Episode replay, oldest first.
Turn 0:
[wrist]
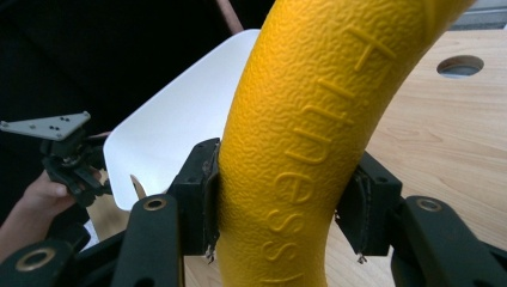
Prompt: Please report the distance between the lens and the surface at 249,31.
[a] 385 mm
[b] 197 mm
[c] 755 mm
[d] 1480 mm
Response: [a]

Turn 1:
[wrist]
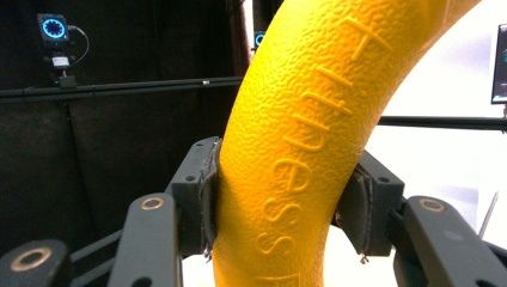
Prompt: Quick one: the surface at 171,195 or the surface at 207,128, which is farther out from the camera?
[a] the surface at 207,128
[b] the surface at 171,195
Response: [a]

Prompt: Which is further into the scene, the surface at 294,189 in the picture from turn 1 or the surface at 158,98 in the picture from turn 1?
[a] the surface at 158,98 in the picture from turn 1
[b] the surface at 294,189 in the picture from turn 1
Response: [a]

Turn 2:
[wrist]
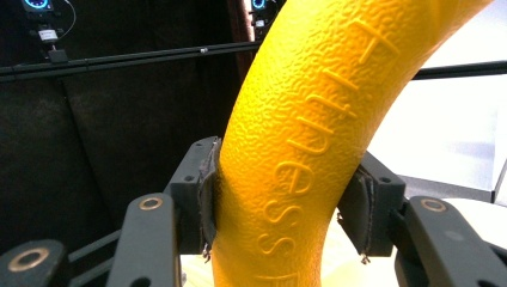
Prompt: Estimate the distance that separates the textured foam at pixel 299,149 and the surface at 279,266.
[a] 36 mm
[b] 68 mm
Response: [a]

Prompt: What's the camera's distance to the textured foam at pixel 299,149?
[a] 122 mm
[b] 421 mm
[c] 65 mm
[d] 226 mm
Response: [c]

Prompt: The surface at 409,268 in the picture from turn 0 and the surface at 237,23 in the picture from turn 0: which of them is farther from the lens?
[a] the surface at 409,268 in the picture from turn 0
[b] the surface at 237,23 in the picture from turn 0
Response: [b]

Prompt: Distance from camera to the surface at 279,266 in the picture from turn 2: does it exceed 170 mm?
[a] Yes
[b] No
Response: [b]

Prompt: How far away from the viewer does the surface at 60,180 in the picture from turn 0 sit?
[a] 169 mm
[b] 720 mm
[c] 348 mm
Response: [c]

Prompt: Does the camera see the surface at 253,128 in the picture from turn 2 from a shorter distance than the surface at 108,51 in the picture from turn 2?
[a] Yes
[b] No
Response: [a]

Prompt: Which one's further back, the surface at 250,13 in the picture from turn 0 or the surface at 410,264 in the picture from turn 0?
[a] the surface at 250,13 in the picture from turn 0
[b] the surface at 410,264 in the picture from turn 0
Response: [a]

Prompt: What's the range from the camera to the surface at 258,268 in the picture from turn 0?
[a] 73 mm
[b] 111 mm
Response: [a]

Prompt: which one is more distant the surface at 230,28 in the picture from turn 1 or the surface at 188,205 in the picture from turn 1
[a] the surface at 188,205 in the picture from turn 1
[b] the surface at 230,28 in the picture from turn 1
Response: [b]

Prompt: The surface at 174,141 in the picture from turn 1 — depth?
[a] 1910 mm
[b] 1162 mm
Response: [b]

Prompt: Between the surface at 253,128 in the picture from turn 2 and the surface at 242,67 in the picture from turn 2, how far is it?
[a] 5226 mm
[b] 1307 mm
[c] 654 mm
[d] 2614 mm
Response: [b]

